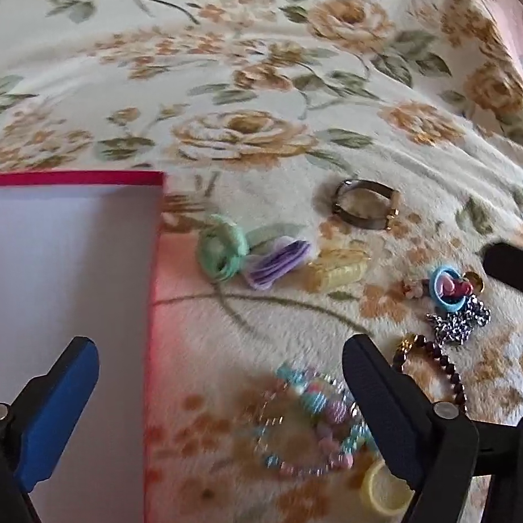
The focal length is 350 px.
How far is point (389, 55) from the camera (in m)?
0.541
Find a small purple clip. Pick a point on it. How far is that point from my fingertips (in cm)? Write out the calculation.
Where the fingertips would meet: at (220, 335), depth: about 13.1 cm
Small purple clip: at (261, 272), depth: about 23.3 cm
Forward = object depth - fingertip depth = 23.3 - 13.1 = 10.2 cm
Right of the fingertips: about 2.7 cm
Down from the fingertips: about -1.6 cm
Distance = sqrt(forward^2 + right^2 + down^2) = sqrt(10.2^2 + 2.7^2 + (-1.6)^2) = 10.7 cm
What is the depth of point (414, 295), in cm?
22.8
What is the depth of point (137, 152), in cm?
33.6
